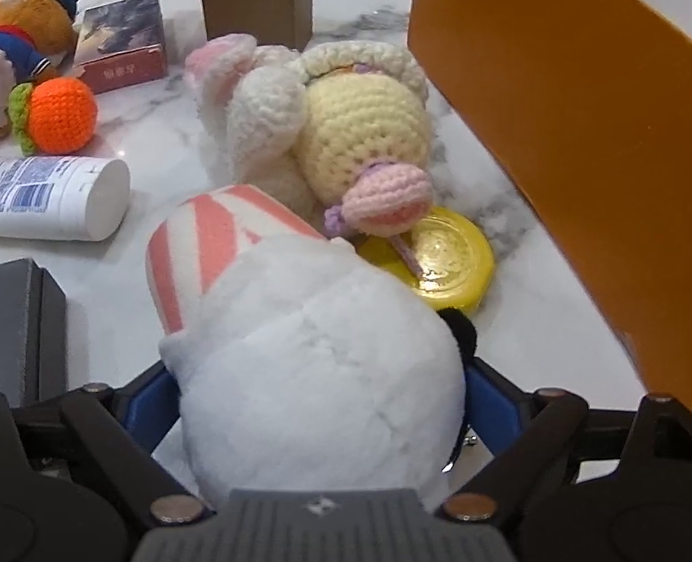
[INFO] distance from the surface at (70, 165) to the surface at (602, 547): 8.8 in.
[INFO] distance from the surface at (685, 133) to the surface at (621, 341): 3.6 in.
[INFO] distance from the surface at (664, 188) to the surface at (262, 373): 5.7 in.
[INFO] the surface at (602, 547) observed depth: 1.9 in.
